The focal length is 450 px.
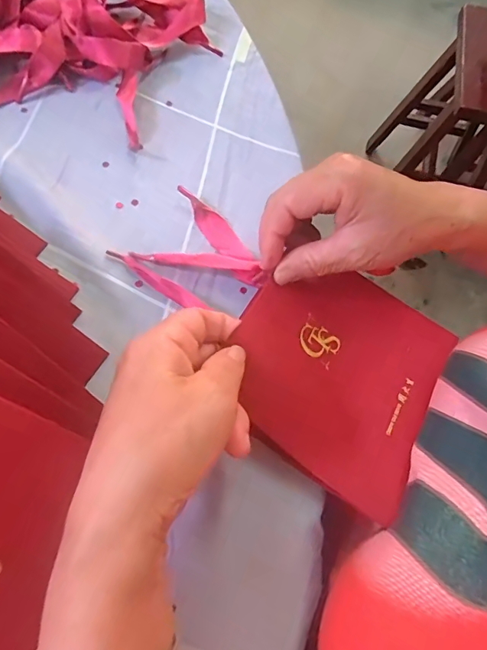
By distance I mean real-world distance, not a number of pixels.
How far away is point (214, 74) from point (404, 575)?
1.292 feet

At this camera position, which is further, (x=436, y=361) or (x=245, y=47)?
(x=245, y=47)

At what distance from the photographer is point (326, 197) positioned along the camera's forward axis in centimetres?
25.2

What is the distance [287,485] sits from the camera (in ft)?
0.911

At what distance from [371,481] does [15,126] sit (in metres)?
0.368

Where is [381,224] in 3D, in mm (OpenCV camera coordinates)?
(80, -59, 252)

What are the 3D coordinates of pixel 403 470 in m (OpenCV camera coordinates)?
(0.093, 0.083, 0.275)

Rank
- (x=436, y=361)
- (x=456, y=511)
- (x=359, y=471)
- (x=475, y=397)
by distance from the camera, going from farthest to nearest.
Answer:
(x=436, y=361) > (x=359, y=471) > (x=475, y=397) > (x=456, y=511)

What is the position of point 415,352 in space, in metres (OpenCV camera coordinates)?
(0.117, 0.017, 0.309)

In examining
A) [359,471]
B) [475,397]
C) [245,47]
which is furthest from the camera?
[245,47]

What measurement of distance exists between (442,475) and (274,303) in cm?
13.0

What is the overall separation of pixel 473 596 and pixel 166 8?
47.8 centimetres

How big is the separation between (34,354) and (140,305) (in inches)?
3.02

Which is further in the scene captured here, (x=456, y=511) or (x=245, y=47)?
(x=245, y=47)

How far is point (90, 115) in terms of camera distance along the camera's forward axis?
0.358 m

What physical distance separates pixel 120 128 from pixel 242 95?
11.2 centimetres

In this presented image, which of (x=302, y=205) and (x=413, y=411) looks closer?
(x=302, y=205)

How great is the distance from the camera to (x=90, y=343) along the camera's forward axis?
0.287m

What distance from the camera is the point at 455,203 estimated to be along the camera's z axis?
0.265 metres

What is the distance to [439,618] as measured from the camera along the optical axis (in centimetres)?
20.0

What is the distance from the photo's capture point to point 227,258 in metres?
0.316

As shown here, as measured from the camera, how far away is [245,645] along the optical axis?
0.258 meters

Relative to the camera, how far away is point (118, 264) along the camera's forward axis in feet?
1.030
